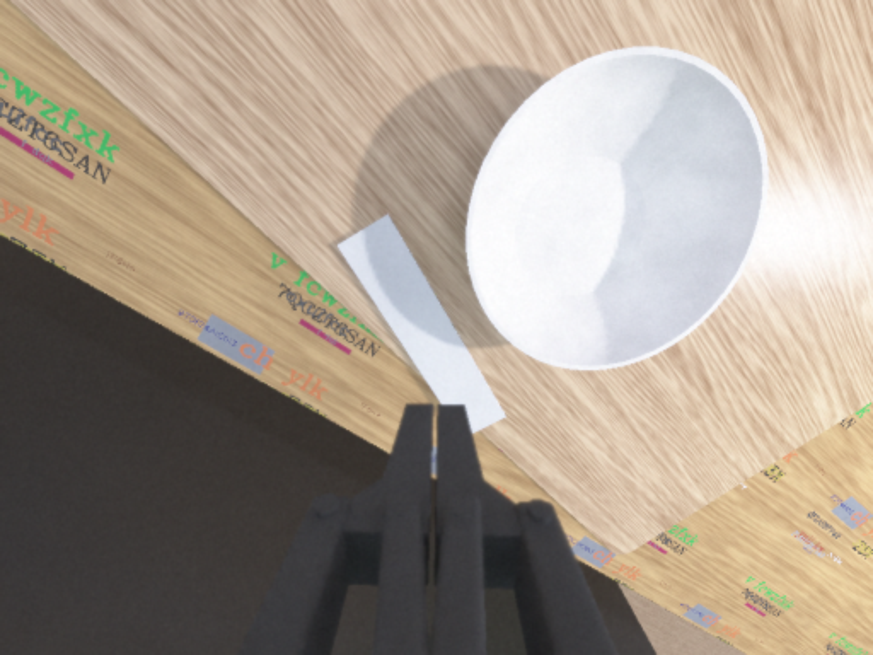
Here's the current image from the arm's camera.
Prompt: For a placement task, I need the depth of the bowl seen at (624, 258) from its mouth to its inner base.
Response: Approx. 3.6 centimetres

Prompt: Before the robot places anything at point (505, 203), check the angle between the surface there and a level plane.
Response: Approx. 39 deg

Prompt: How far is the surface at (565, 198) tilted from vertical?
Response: Approx. 90 deg

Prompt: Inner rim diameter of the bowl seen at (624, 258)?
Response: Approx. 14.1 centimetres

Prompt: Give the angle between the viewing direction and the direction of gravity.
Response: Approx. 20 deg

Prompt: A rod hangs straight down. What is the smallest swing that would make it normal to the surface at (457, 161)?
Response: Approx. 0 deg

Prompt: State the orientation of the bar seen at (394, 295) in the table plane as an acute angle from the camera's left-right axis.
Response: Approx. 61 deg

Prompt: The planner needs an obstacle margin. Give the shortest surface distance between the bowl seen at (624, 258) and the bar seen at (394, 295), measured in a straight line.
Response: Approx. 3.4 centimetres

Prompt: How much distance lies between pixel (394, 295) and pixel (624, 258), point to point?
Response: Approx. 14.2 centimetres

